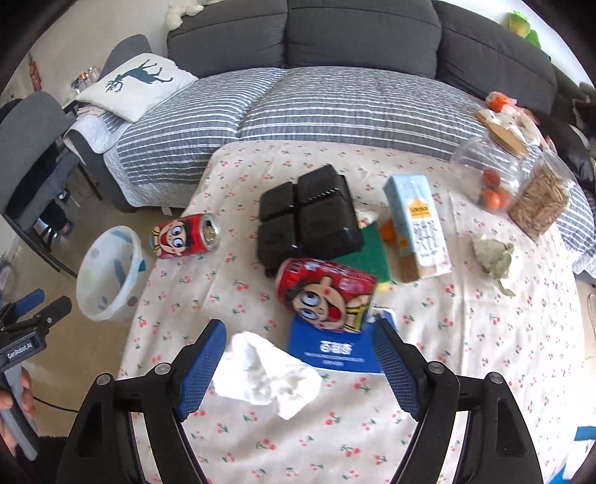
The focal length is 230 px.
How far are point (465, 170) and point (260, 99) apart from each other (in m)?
0.51

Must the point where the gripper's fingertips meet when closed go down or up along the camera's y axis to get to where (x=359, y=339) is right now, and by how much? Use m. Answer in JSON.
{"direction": "down", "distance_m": 0.034}

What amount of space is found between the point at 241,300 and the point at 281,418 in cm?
13.4

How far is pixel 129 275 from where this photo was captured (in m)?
0.29

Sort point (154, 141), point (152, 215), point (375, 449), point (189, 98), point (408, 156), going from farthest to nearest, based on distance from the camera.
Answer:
point (152, 215)
point (189, 98)
point (154, 141)
point (408, 156)
point (375, 449)

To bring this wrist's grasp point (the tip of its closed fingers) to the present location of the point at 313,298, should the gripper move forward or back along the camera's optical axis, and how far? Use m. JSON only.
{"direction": "forward", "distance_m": 0.057}

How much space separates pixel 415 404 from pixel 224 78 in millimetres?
935

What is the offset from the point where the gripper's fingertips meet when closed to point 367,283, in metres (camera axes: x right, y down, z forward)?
(0.052, -0.020, 0.047)

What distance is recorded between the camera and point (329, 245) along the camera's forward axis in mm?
216

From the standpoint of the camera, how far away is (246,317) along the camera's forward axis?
23.7 cm

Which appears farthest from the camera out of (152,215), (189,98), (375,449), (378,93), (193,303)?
(152,215)

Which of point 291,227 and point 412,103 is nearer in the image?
point 291,227

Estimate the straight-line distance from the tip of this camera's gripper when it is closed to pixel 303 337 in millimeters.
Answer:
84

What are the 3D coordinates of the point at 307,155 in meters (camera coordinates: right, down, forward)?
(0.013, -0.181, 0.362)

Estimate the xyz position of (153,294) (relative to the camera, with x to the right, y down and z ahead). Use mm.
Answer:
(-200, 44, 267)

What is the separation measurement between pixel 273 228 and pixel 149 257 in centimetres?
28.8

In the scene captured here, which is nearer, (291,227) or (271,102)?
(291,227)

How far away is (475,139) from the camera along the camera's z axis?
0.22 m

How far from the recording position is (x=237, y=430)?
17.4 cm

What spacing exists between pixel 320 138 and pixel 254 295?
32.5cm

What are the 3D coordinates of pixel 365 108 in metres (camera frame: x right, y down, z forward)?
(0.130, -0.304, 0.366)

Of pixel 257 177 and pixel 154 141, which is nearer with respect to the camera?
pixel 257 177

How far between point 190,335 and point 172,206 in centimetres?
59.7

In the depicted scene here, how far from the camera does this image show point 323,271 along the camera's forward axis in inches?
7.51

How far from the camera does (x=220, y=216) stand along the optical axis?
0.32 metres

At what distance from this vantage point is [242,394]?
18.6 cm

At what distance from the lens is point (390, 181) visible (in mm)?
234
